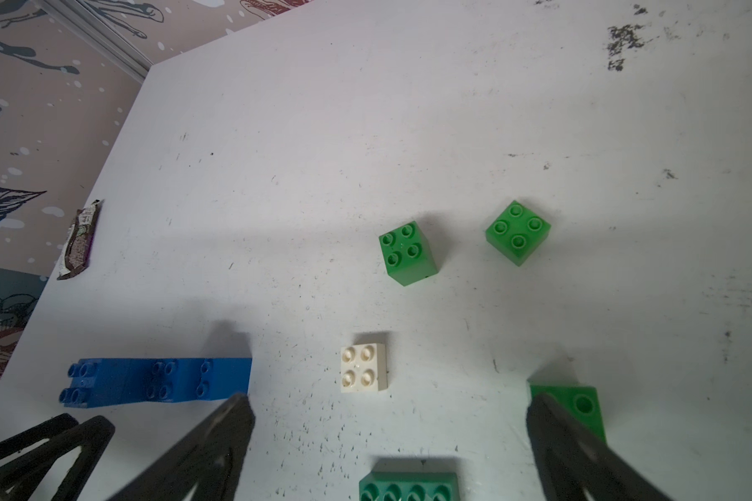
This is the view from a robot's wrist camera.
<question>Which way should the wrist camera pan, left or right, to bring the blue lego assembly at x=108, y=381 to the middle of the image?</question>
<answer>left</answer>
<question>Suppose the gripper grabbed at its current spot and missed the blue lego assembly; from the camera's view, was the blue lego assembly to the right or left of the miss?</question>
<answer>left</answer>
